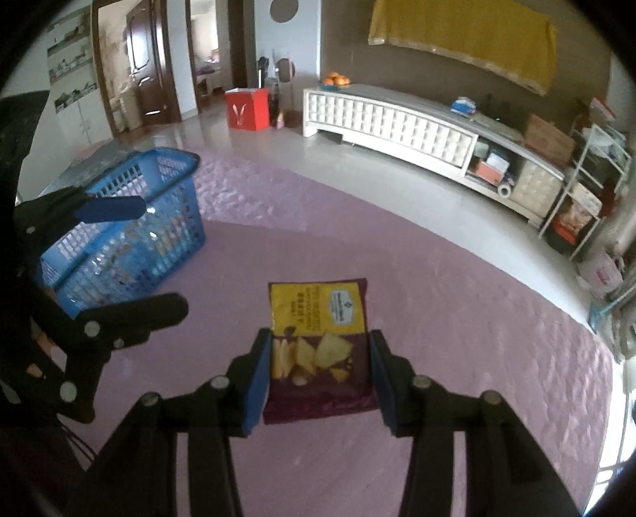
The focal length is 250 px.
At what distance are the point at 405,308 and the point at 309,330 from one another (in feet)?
0.654

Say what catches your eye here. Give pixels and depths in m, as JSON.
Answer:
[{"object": "blue plastic basket", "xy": [129, 226], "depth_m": 0.196}, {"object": "red box", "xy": [246, 108], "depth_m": 1.666}]

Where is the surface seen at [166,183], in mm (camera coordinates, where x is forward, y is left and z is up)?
(222, 163, 83)

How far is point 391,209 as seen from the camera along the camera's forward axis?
1.127 meters

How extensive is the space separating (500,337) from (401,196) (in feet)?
3.505

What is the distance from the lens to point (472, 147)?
1.083 metres

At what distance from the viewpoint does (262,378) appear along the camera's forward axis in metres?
0.082

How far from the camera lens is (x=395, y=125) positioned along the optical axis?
128.0 cm

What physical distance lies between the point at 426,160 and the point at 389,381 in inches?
59.91

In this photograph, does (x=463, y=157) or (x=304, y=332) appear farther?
(x=463, y=157)

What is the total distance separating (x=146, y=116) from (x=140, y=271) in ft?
12.256

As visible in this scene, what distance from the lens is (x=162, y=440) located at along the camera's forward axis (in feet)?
0.154

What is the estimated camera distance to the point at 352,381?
0.100 m

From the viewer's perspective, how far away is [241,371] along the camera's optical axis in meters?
0.077

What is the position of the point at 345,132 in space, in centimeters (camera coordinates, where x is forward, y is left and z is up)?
(149.9, -17.9, 84.1)

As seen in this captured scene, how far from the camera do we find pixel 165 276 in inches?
11.12

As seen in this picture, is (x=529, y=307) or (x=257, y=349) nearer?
(x=257, y=349)

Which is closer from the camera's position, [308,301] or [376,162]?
[308,301]
